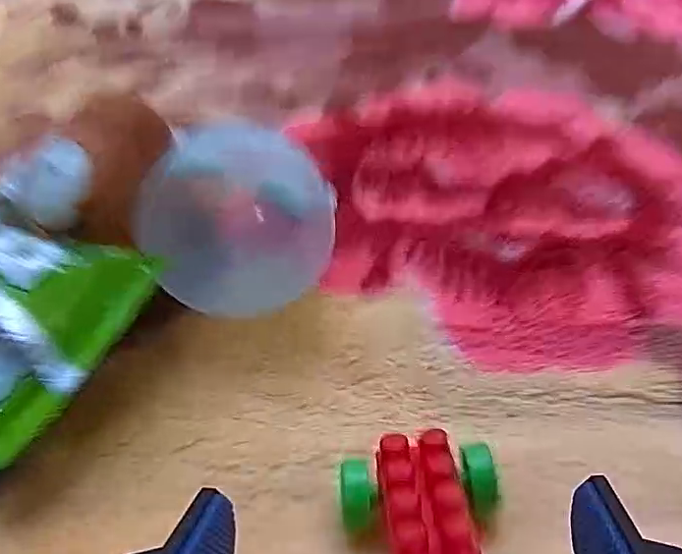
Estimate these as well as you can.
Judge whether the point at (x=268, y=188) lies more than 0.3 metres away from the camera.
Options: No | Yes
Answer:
No
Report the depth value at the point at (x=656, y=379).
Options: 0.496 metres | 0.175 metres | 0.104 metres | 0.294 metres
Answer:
0.175 metres
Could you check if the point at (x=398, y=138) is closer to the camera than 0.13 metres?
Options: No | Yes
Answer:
No
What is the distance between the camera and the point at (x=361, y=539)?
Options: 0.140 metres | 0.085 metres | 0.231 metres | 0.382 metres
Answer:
0.140 metres
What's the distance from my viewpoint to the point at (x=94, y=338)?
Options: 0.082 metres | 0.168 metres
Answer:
0.168 metres
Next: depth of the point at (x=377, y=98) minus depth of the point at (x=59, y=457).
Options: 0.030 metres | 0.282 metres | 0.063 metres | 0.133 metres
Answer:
0.133 metres
